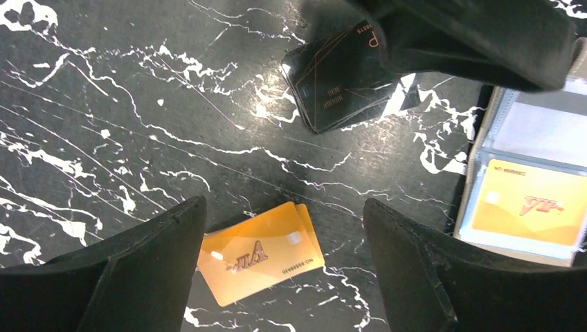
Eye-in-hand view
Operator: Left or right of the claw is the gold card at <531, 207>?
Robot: right
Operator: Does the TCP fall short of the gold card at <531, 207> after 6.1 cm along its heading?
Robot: no
